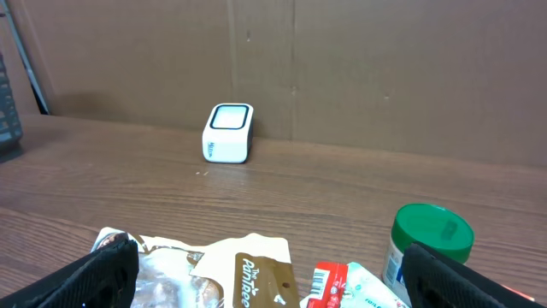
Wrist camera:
fingertips to the barcode @ 320,273 = 8 inches.
the dark green ribbed cap distance along gripper axis = 5 inches.
TCP lateral offset to the dark green ribbed cap = Right 6 inches.
